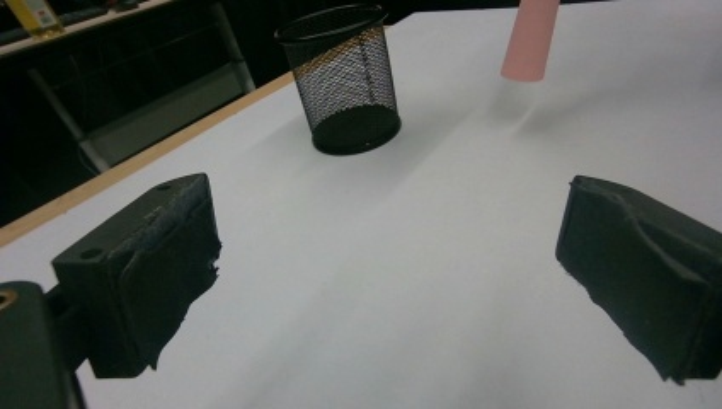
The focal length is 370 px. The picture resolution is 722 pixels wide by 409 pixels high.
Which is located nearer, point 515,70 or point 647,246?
point 647,246

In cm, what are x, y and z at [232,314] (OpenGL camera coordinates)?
(-7.2, -6.1, -20.5)

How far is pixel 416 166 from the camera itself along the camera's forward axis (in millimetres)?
283

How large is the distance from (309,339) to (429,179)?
0.141 metres

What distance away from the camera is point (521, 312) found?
171 millimetres

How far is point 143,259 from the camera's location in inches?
2.63

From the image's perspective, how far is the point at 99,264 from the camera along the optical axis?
0.059 metres

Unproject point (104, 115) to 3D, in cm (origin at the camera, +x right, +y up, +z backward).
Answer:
(-104.7, 36.6, -149.7)

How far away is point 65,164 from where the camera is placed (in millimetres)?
1383

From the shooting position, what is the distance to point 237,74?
1.802 m

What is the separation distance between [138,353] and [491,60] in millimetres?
439

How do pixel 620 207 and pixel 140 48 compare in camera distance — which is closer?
pixel 620 207

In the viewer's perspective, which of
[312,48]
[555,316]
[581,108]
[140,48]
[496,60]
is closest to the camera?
[555,316]

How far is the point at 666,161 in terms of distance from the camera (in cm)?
23.2

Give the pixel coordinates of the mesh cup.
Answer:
(344, 79)

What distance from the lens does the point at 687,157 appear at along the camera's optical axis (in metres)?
0.231

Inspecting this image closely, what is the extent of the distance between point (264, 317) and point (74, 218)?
24.6cm
